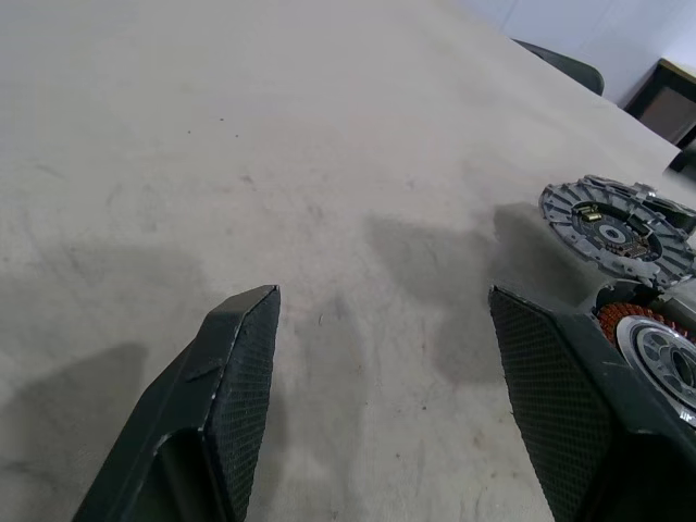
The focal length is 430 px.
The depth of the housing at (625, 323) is 0.17 m.
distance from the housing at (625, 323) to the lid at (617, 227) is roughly 0.06 m
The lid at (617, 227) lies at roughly 0.21 m from the camera.
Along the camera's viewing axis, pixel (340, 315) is 0.17 m out.
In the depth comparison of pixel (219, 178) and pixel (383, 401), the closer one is pixel (383, 401).
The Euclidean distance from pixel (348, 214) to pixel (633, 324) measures 0.13 m.
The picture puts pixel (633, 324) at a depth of 0.17 m.
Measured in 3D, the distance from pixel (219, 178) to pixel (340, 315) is 0.09 m.
